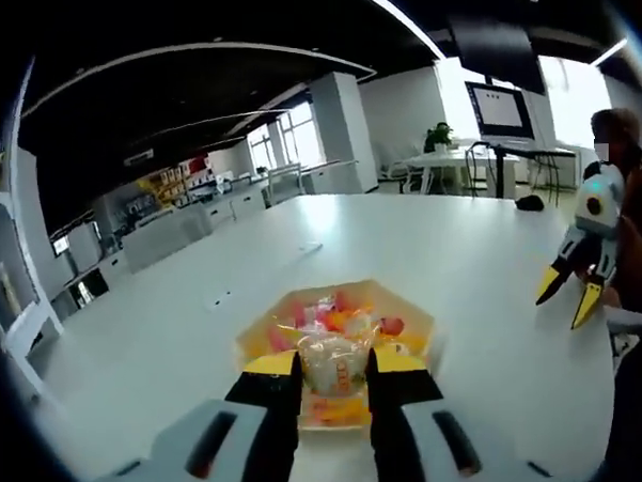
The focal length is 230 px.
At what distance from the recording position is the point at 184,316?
35.4cm

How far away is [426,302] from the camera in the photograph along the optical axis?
0.264 m

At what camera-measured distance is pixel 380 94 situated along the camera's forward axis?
3.956m

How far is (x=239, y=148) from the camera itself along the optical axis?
5877 mm

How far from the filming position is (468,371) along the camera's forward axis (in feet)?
0.503

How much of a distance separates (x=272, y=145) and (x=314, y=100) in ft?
7.297

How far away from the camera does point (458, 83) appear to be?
2.845 m

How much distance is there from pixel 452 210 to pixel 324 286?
18.05 inches

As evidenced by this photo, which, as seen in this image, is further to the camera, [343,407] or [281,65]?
[281,65]

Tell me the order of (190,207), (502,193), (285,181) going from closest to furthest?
(502,193) → (190,207) → (285,181)

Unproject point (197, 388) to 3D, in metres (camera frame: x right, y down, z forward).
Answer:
(-0.154, 0.177, 0.200)

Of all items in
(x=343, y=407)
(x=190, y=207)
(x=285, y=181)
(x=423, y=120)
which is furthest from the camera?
(x=423, y=120)

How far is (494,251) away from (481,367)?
24.6 centimetres

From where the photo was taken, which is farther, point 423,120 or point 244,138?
point 244,138

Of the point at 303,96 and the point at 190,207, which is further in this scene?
the point at 303,96

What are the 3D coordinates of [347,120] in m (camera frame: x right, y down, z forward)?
(0.459, -2.186, 3.655)

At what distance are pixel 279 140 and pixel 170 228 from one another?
5.399 meters

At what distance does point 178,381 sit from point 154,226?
82.3cm

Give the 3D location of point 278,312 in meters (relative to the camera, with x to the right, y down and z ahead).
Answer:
(-0.056, 0.092, 0.278)

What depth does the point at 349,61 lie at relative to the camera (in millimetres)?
3090

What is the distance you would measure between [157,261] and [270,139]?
5.735 metres

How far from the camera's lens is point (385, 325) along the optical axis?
22.1cm

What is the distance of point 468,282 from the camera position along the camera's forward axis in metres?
0.270
